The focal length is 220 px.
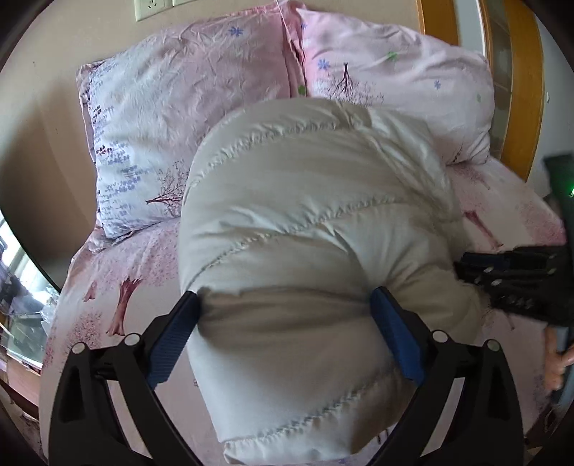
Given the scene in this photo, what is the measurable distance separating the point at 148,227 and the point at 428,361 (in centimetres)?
43.6

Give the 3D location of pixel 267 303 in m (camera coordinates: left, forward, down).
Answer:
(0.009, 0.101, 0.033)

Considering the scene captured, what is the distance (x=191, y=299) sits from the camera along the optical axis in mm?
102

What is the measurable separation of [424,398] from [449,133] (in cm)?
48.6

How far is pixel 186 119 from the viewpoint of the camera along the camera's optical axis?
0.290m

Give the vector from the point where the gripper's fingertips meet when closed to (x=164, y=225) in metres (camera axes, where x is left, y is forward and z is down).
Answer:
(0.216, 0.220, -0.050)

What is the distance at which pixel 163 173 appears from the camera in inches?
12.04

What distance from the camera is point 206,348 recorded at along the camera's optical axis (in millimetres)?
96

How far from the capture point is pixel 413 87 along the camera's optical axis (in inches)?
11.55

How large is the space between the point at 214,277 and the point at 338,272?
6.6 centimetres

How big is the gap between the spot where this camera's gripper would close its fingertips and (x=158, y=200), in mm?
298

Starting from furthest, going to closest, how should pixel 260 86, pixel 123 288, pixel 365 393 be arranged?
1. pixel 260 86
2. pixel 123 288
3. pixel 365 393

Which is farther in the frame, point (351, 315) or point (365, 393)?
point (351, 315)

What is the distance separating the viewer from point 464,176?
0.375m

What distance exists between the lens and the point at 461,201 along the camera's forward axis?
311 mm

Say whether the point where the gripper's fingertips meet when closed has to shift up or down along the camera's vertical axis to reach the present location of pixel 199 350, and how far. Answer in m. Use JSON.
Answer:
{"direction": "down", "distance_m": 0.027}

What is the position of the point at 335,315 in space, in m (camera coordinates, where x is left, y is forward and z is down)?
(-0.024, 0.101, 0.040)

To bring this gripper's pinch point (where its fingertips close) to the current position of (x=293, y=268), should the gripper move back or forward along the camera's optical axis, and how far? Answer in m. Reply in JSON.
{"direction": "back", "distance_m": 0.022}

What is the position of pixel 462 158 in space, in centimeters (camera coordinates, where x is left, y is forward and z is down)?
(-42.7, 38.2, -18.3)

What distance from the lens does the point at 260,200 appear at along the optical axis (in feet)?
0.423

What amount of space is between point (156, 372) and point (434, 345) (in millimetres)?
104

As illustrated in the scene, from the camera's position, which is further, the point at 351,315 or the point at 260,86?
the point at 260,86

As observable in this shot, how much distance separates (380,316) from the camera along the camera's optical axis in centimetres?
9.5

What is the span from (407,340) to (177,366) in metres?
0.211

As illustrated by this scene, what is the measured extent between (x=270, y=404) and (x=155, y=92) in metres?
0.414

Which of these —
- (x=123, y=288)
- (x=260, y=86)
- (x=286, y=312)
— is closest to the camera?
(x=286, y=312)
